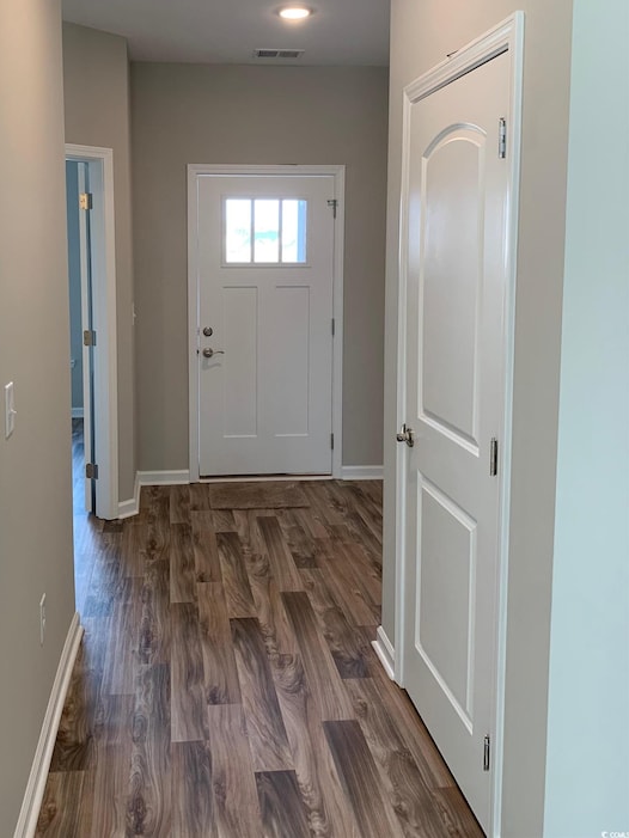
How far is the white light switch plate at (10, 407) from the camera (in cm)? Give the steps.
Edge pixels: (9, 381), (11, 437)
Physical size ≈ 13.4 cm
Size in pixels = √((11 - 9)² + (437 - 381)²) = 56 px
Focal length ≈ 710 px
Depth = focal length · physical size / size in pixels = 710 · 13.4 / 56 = 169.9 cm
